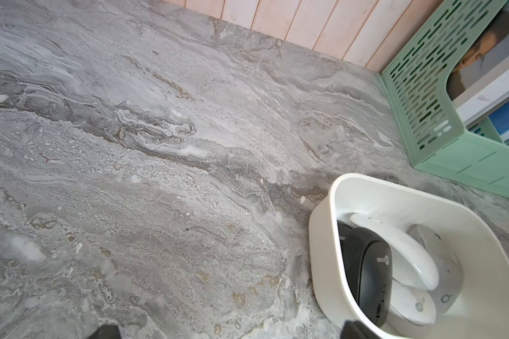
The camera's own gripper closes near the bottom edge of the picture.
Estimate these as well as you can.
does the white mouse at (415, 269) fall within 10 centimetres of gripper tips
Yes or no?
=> no
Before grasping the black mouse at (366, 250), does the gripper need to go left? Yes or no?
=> no
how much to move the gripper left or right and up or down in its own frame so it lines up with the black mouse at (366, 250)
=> right: 13.2 centimetres, then down: 5.8 centimetres
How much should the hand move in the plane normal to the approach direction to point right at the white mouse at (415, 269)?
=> right: 19.5 centimetres, then down: 8.7 centimetres
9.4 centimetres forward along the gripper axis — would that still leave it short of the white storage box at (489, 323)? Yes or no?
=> yes
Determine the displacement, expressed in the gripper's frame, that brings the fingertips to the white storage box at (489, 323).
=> right: 31.2 centimetres, then down: 16.5 centimetres, then forward: 12.6 centimetres
